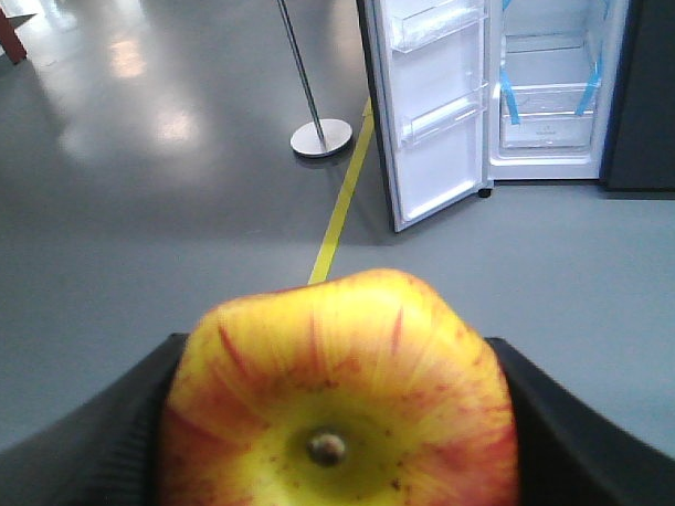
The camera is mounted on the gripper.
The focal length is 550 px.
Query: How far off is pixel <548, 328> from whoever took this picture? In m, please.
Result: 1.478
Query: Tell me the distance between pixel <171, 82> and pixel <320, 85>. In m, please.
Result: 0.948
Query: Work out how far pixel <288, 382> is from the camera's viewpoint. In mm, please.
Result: 92
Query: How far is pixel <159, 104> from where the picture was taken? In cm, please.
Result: 295.2
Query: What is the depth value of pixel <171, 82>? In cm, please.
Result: 313.9
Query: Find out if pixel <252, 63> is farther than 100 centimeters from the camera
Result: yes
